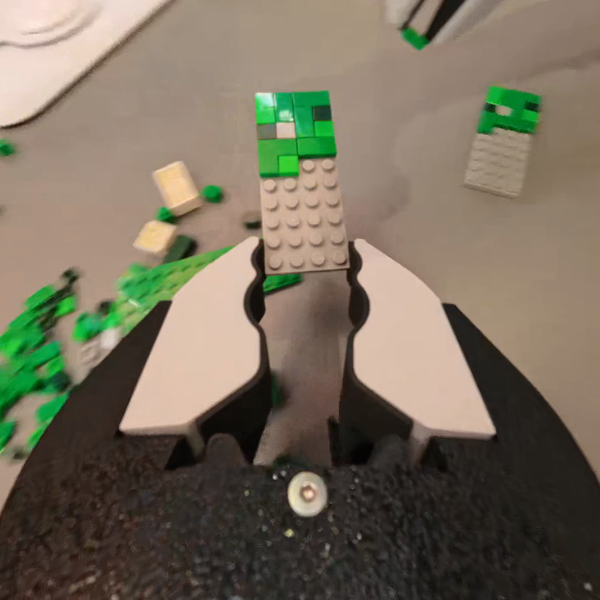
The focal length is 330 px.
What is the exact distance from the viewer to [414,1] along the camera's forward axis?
0.290 feet

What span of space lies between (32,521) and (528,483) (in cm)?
7.9

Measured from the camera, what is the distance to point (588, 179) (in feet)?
0.61

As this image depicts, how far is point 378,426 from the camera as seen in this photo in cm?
7.3

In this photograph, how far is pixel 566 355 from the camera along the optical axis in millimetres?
161

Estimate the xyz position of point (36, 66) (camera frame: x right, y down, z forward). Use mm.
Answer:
(-217, -194, 254)

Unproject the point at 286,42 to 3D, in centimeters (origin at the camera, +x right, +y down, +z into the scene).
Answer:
(-1.0, -21.0, 24.4)

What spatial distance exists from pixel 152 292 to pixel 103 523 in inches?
5.56

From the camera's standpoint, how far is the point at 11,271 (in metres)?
0.20

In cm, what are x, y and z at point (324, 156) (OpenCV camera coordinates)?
(1.0, -6.0, 12.9)

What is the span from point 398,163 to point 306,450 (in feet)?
0.57

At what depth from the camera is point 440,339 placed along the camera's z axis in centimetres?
8.3

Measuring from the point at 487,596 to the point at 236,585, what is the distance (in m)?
0.03

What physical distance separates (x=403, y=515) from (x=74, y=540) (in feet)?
0.15

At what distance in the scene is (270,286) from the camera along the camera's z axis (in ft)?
0.59

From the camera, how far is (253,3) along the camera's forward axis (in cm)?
26.1

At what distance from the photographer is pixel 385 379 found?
7.4cm
